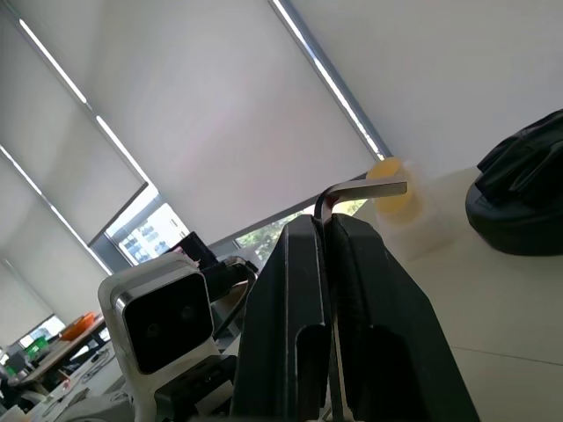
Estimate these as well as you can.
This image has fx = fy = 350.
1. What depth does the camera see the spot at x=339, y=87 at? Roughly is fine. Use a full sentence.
Along the camera's viewing axis, the spot at x=339, y=87 is 1.19m out.
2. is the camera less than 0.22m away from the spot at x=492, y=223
nope
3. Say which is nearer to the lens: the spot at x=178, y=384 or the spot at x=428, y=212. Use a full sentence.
Between the spot at x=178, y=384 and the spot at x=428, y=212, the one closer to the camera is the spot at x=178, y=384.
